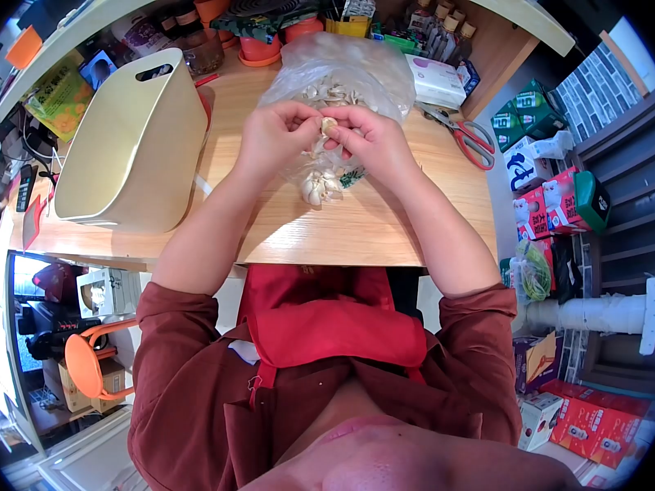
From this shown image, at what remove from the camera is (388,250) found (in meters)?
0.342

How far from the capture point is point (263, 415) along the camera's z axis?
0.498ft

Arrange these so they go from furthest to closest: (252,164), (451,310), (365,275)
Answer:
(365,275), (451,310), (252,164)

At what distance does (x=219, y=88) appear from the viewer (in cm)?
37.5

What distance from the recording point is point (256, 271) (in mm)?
560

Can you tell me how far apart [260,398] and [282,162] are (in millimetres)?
222

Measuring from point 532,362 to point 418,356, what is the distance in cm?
114.3

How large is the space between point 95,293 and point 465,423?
146.0 cm

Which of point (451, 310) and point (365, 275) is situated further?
point (365, 275)

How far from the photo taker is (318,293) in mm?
604

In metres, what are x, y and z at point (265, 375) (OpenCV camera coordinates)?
(-0.059, 0.126, 0.215)

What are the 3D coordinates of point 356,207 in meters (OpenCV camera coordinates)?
(0.041, -0.053, 0.350)

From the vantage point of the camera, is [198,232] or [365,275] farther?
[365,275]

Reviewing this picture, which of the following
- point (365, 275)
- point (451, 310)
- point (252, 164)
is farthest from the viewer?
point (365, 275)

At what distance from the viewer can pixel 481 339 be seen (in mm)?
249

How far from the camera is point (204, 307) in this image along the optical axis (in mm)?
281

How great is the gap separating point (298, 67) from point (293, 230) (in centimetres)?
21.1

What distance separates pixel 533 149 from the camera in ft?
3.020

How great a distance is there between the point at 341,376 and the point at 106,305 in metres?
1.153

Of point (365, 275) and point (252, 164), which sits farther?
point (365, 275)

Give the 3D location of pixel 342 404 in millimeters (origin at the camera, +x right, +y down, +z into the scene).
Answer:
(16, 145, 196)

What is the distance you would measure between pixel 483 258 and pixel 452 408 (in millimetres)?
190

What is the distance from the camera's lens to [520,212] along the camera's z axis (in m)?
1.131
